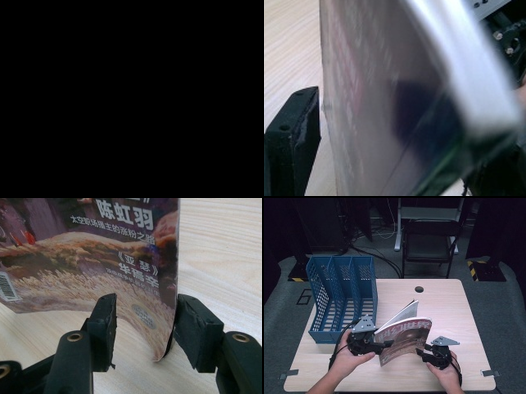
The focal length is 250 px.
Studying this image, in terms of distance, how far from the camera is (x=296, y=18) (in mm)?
429

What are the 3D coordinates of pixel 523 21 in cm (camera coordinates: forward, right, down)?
(22.0, 10.3, -6.3)

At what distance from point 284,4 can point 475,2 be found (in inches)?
14.52

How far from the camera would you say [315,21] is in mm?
435

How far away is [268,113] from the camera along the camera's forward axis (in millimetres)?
306

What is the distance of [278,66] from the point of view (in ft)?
1.168

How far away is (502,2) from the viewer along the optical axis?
21.0 centimetres

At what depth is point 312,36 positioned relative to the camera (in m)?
0.410

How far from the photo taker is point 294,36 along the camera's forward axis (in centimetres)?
40.1

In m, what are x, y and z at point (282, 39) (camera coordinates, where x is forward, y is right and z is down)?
(0.391, -0.184, -0.096)

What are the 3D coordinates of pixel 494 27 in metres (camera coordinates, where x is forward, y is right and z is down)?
(0.223, 0.082, -0.060)

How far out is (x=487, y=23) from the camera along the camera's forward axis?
224mm

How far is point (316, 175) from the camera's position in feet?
0.901
